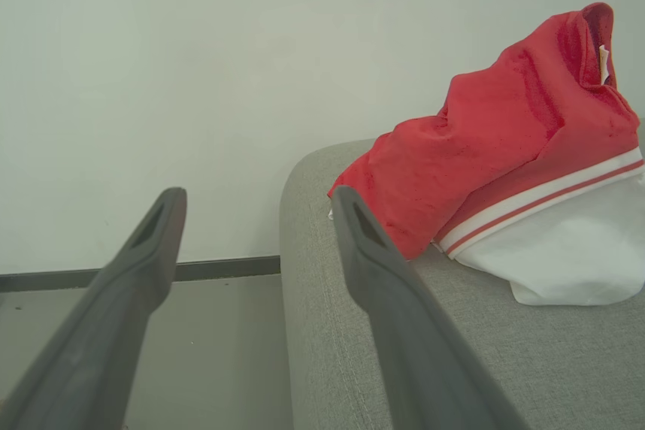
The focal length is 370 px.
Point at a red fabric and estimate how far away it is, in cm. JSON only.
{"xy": [531, 122], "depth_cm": 26.8}
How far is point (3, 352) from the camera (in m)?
0.700
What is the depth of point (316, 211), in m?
0.458
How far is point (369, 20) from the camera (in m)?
0.581
